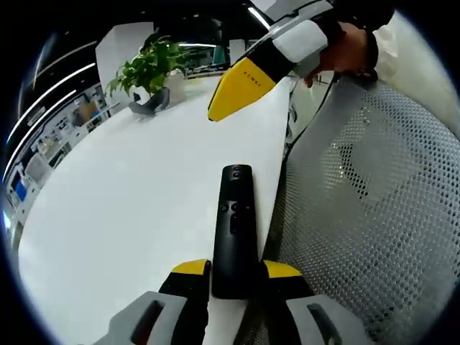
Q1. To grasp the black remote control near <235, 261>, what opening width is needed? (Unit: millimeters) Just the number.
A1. 36

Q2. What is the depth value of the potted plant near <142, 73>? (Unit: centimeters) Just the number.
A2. 38.8

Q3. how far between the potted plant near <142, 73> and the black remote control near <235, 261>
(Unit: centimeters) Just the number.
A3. 68.3

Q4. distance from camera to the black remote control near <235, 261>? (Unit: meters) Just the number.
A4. 0.107

